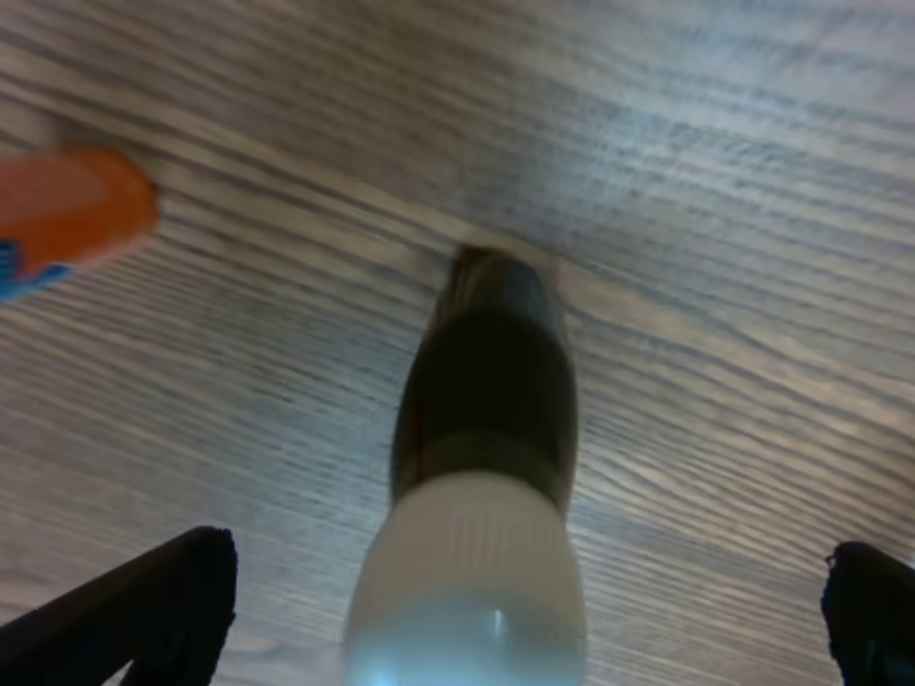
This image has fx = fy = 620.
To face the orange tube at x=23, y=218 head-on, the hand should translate 3.8 inches to the left and 1.7 inches up.
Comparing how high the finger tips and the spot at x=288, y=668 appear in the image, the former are higher.
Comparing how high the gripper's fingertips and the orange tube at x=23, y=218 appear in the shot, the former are lower.
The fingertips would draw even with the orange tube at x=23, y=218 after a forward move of 1.8 inches.
